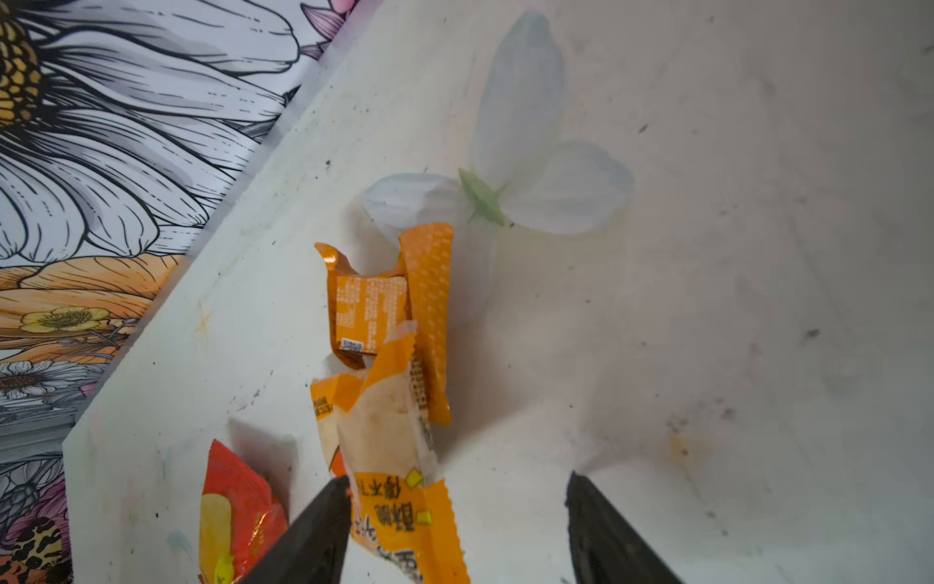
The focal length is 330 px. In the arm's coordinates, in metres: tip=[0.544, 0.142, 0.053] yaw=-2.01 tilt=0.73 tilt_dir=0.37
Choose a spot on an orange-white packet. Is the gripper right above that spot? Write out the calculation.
Orange-white packet: at (389, 455)
Where the gripper would land: (507, 450)
Error right in the image: about -0.023 m
Error up in the image: about 0.008 m
Image right, in the arm's axes = (cos(yaw), sin(yaw)) = (cos(-2.01), sin(-2.01)) = (-0.425, -0.905)
Image up, in the arm's axes = (-sin(yaw), cos(yaw)) = (0.905, -0.425)
Move = error right * image right + error up * image up = -0.023 * (-0.425, -0.905) + 0.008 * (0.905, -0.425) = (0.017, 0.017) m
New position = tip + move = (0.544, 0.142) + (0.017, 0.017) = (0.561, 0.159) m
Length of the move = sqrt(0.017^2 + 0.017^2) = 0.024 m
Lined up (within 0.02 m)? 0.024 >= 0.02, so no
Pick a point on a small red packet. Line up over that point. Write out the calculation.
Small red packet: at (232, 510)
Where the gripper would land: (507, 450)
Error right in the image: about -0.160 m
Error up in the image: about -0.055 m
Image right, in the arm's axes = (cos(yaw), sin(yaw)) = (cos(-2.01), sin(-2.01)) = (-0.425, -0.905)
Image up, in the arm's axes = (-sin(yaw), cos(yaw)) = (0.905, -0.425)
Move = error right * image right + error up * image up = -0.160 * (-0.425, -0.905) + (-0.055) * (0.905, -0.425) = (0.018, 0.168) m
New position = tip + move = (0.544, 0.142) + (0.018, 0.168) = (0.562, 0.310) m
Length of the move = sqrt(0.018^2 + 0.168^2) = 0.169 m
Lined up before moving (within 0.02 m)? 0.169 >= 0.02, so no
